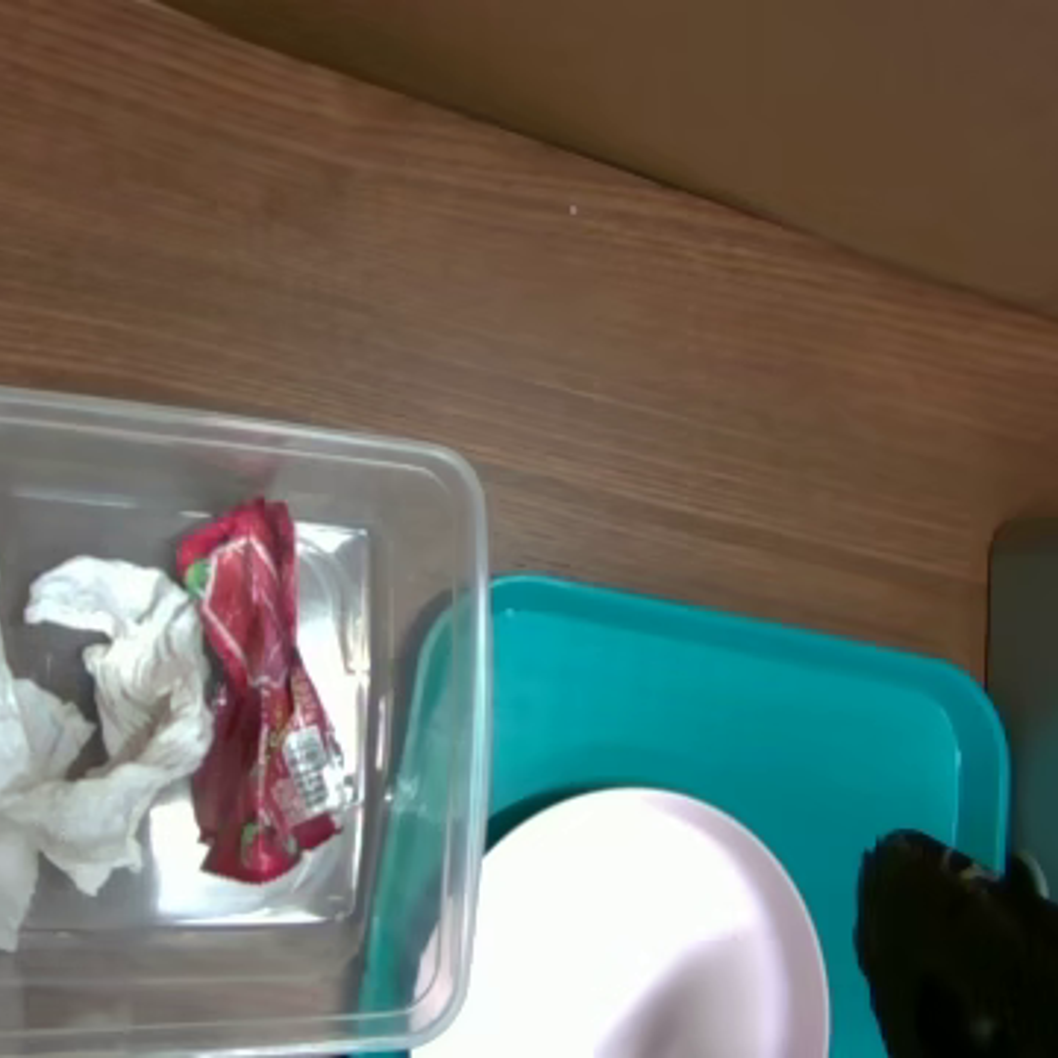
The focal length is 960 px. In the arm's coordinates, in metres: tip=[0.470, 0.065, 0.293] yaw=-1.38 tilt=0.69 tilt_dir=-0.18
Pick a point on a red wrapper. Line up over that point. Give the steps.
Red wrapper: at (265, 783)
Where the gripper would land: (201, 747)
Offset right in the picture ≈ 0.023 m
Offset up in the picture ≈ -0.014 m
Picture right, in the arm's axes = (cos(yaw), sin(yaw)) = (cos(-1.38), sin(-1.38)) = (0.190, -0.982)
Picture up, in the arm's axes = (-sin(yaw), cos(yaw)) = (0.982, 0.190)
Move = offset right × picture right + offset up × picture up = 0.023 × (0.190, -0.982) + (-0.014) × (0.982, 0.190) = (-0.009, -0.025) m
Target = tip + move = (0.470, 0.065) + (-0.009, -0.025) = (0.461, 0.040) m
Length of the move = √((-0.009)² + (-0.025)²) = 0.027 m
Lined up already (within 0.02 m)? 0.027 ≥ 0.02, so no
